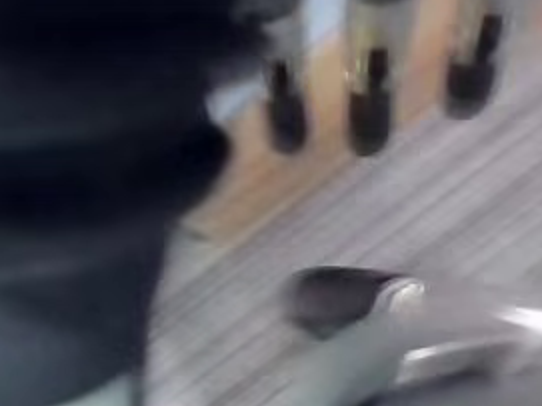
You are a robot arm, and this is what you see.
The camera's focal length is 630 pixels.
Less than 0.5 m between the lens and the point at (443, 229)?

No.

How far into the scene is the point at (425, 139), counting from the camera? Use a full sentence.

The camera depth at the point at (425, 139) is 0.661 m.

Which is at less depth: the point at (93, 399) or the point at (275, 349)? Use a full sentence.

Of the point at (275, 349) and the point at (93, 399), the one nearer the lens is the point at (93, 399).

